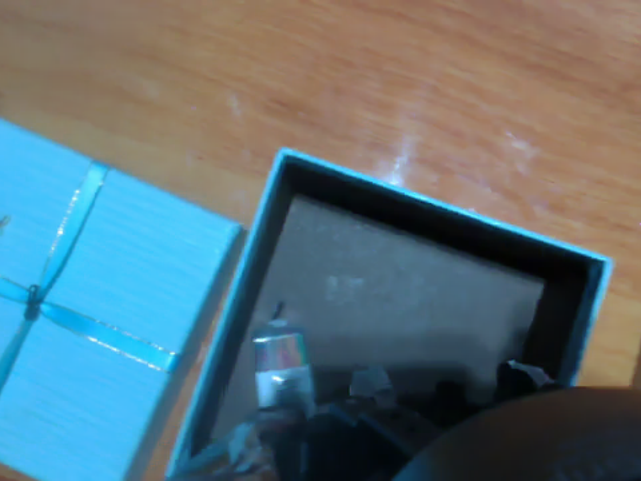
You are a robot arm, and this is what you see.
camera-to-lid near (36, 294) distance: 28.0 centimetres
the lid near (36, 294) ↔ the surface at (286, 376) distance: 12.0 centimetres
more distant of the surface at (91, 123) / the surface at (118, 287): The surface at (91, 123)
